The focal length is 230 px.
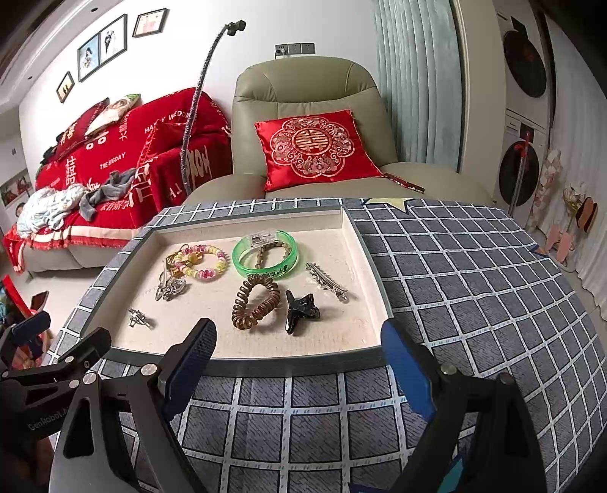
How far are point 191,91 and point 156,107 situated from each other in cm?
25.9

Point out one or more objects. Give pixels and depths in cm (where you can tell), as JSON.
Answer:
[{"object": "silver hair clip", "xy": [326, 283], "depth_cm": 23.1}, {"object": "shallow grey-rimmed tray", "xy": [285, 366], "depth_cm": 14.6}, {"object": "green bangle", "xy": [265, 254]}, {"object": "brown spiral hair tie", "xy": [254, 301]}, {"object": "blue-grey checked table", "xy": [455, 265], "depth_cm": 24.0}, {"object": "pastel bead bracelet", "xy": [205, 261]}]

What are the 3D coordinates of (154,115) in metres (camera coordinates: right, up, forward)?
(-0.923, 0.931, 1.086)

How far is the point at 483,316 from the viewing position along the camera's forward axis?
0.176m

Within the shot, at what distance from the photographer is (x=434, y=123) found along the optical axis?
72.7 cm

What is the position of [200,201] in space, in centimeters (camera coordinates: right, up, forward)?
(-26.8, 16.0, 59.3)

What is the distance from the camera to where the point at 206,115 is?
3.801 feet

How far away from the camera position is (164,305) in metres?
0.222

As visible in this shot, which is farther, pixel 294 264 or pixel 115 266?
pixel 115 266

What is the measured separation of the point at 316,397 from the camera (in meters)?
0.146

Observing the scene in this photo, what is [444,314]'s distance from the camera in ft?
0.620

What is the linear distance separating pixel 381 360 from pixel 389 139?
1.098 meters

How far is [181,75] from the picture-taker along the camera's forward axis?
112.4cm

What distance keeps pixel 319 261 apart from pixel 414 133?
3.377 feet

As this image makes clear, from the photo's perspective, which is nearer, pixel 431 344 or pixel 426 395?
pixel 426 395

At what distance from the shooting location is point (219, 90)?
122.2 centimetres

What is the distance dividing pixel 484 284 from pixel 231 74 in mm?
1718
